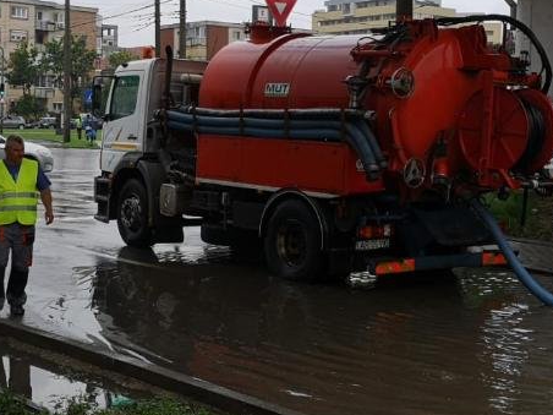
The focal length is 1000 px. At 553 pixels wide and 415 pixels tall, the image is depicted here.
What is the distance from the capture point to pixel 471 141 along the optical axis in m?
11.0

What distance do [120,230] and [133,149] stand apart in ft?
3.90

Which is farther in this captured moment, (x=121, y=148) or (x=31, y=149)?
(x=31, y=149)

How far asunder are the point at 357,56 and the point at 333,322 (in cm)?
300

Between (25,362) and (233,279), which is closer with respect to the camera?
(25,362)

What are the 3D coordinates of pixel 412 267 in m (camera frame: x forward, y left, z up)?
(11.19, -1.52, -0.66)

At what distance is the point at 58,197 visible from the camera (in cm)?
2133

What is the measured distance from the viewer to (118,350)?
26.9 feet

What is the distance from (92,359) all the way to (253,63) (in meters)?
5.73

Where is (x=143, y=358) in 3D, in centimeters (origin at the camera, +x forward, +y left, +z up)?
(800, 105, -118)

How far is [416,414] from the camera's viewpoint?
6.63 metres

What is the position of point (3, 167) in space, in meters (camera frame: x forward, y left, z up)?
(9.21, 2.53, 0.38)

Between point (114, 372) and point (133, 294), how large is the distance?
3.41 m

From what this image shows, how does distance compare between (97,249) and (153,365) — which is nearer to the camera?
(153,365)

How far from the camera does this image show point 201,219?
44.3ft

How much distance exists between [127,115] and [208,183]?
2.48 m

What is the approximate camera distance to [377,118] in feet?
34.9

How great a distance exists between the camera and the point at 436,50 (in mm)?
10756

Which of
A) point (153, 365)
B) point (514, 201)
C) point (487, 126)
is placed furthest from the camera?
point (514, 201)

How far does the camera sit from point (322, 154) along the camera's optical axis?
11121 mm

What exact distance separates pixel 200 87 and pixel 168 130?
819 millimetres

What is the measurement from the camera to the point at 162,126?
46.0 feet

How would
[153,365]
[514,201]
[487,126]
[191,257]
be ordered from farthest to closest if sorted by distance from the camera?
[514,201] > [191,257] > [487,126] > [153,365]
